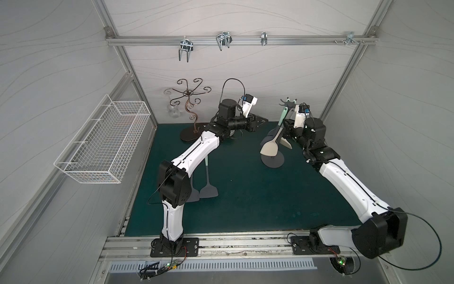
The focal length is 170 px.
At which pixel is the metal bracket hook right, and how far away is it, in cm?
(350, 36), 78.0 cm
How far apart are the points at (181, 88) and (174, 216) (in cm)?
70.0
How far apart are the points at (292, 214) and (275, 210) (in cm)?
7.8
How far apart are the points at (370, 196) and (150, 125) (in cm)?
124.9
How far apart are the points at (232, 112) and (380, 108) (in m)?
0.681
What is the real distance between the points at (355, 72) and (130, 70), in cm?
121.2
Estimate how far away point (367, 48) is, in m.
0.854
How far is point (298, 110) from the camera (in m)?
0.669
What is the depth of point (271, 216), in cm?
84.0
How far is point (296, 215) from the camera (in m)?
0.842
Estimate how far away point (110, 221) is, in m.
0.794
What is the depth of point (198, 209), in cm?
85.0
